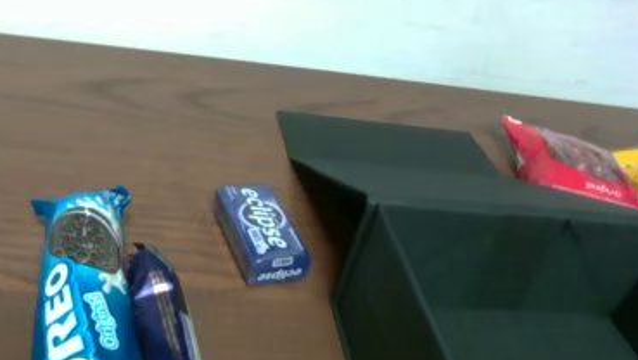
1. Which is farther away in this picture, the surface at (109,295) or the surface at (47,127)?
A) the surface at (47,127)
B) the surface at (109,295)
A
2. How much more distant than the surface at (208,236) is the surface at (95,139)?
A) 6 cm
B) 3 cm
A
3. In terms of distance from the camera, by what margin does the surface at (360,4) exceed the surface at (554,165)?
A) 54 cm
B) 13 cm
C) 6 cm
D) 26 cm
B
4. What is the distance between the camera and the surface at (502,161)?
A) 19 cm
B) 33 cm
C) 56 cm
C
